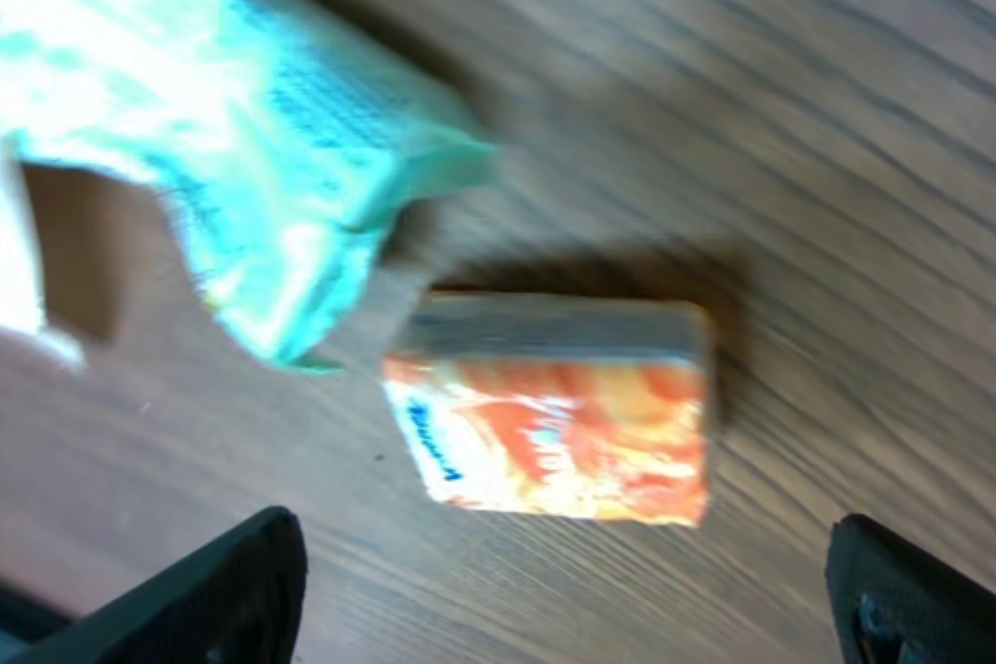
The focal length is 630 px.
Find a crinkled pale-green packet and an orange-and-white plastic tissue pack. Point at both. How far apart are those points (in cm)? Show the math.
Crinkled pale-green packet: at (177, 79), depth ≈ 11.8 cm
Orange-and-white plastic tissue pack: at (550, 385), depth ≈ 13.6 cm
Gap across the image ≈ 9.2 cm
Depth gap = 13.6 - 11.8 = 1.8 cm
Straight-line distance = √(gap across the image² + depth gap²) = √(9.2² + 1.8²) = 9.4 cm
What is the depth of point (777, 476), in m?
0.17
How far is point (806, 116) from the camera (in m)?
0.12
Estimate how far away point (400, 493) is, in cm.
21.3
